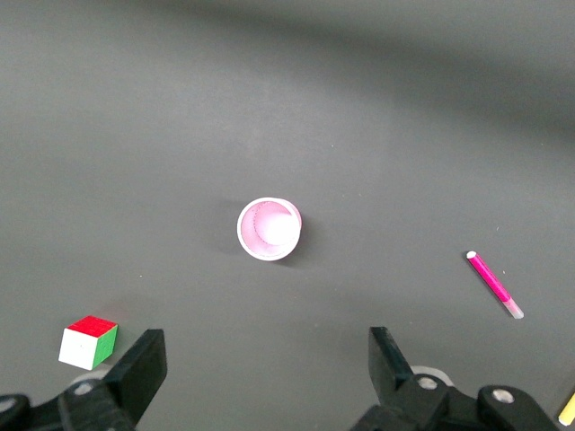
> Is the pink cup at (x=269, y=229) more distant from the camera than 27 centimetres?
yes
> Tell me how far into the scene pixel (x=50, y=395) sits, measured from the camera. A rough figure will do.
65 centimetres
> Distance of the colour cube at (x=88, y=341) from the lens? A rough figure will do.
57 centimetres
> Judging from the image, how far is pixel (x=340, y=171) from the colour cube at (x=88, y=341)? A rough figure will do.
50 centimetres
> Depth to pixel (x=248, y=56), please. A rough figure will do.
57 centimetres
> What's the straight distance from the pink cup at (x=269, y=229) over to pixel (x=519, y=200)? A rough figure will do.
40 centimetres
